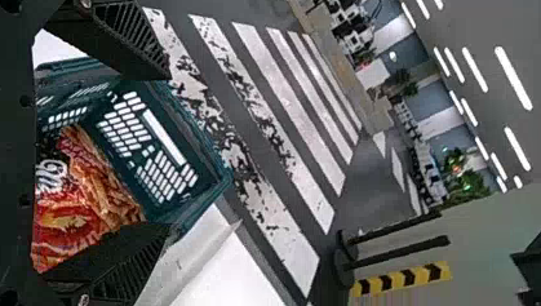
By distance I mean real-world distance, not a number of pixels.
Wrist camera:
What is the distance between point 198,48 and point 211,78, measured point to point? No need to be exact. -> 27 centimetres
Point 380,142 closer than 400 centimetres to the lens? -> no
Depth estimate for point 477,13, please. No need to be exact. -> 491 centimetres
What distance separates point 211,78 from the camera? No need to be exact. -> 216 centimetres
